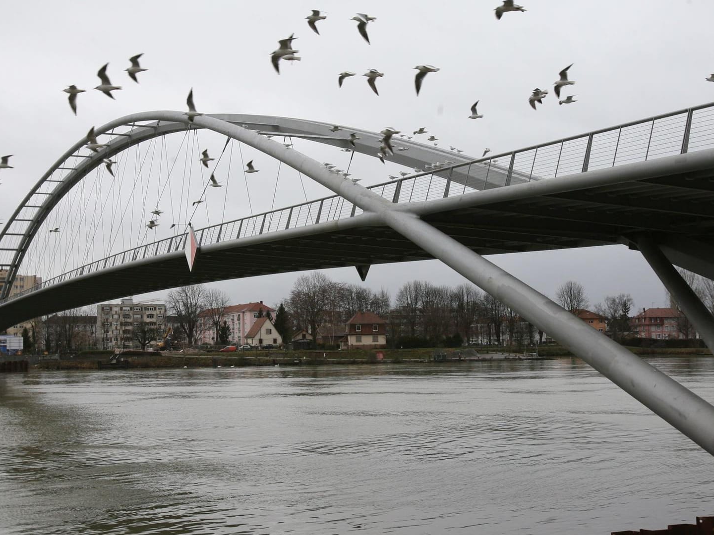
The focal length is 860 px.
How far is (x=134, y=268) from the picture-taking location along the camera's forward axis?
3331 cm

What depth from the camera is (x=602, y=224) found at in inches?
563

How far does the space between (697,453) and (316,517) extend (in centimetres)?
831

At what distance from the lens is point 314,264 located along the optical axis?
2539cm

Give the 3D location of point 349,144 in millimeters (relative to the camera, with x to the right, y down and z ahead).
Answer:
(-197, -3380, 23640)

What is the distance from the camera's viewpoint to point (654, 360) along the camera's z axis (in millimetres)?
70018

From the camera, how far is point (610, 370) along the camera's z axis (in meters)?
9.34

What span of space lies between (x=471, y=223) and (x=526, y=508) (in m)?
5.02

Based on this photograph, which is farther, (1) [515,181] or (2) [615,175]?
(1) [515,181]

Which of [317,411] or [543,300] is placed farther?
[317,411]

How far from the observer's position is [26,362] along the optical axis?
76993 millimetres

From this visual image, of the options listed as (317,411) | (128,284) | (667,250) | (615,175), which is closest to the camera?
(615,175)

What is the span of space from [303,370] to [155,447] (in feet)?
151

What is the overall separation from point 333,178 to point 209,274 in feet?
55.2

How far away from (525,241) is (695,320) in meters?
5.74

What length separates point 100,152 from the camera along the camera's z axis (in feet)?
152

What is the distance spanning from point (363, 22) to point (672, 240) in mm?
6042

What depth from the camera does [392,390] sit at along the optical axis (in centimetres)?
3808

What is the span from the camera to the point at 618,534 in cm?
811

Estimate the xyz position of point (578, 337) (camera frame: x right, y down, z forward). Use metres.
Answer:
(2.52, 0.79, 9.85)

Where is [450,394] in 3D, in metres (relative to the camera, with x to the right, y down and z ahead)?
(3.80, 5.14, 34.89)

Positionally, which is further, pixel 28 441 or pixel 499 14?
pixel 28 441

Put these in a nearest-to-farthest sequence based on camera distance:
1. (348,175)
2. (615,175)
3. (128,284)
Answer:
(615,175) < (348,175) < (128,284)
